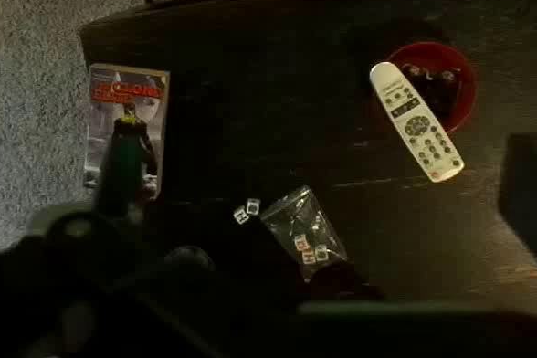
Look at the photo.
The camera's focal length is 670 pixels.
Question: Where in the image can you see a white remote?
Answer: 417,122

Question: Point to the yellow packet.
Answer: Not visible

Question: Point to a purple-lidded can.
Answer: Not in frame

Question: Where in the image do you see a plastic bag, and how far from the camera (in centimetres)?
Answer: 306,229, 92.0 centimetres

Question: Not the length, the width: how wide is the red bowl? Answer in centimetres. Number only.
Answer: 6.7

